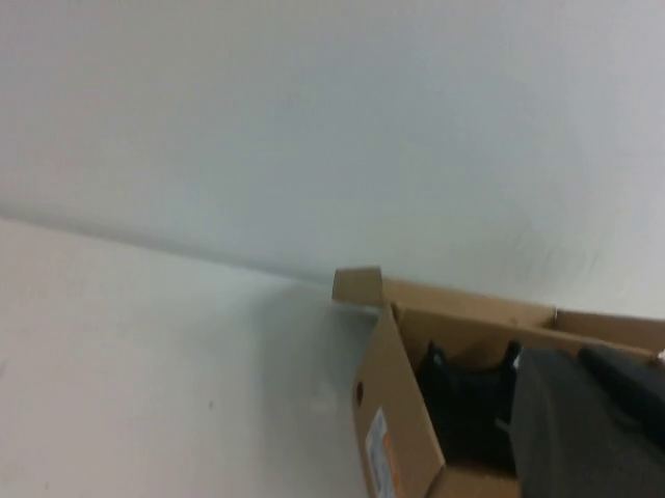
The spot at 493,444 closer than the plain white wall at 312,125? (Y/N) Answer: Y.
